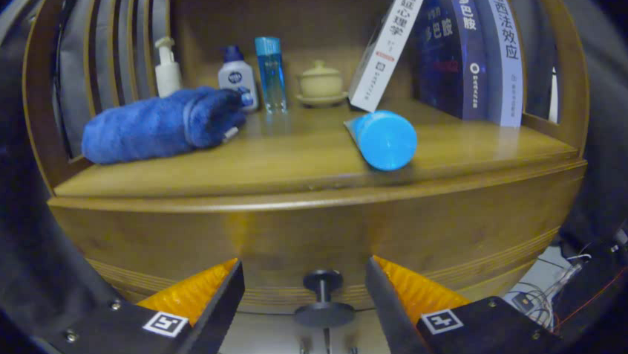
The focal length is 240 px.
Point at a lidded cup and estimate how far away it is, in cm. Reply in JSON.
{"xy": [320, 81], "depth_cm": 33.7}
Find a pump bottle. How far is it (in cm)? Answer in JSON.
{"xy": [167, 69], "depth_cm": 32.9}
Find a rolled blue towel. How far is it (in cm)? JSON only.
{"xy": [158, 126], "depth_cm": 18.3}
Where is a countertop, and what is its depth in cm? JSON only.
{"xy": [303, 163], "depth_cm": 15.6}
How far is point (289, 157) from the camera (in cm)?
17.0
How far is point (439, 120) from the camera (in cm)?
23.9
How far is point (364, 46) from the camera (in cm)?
40.8
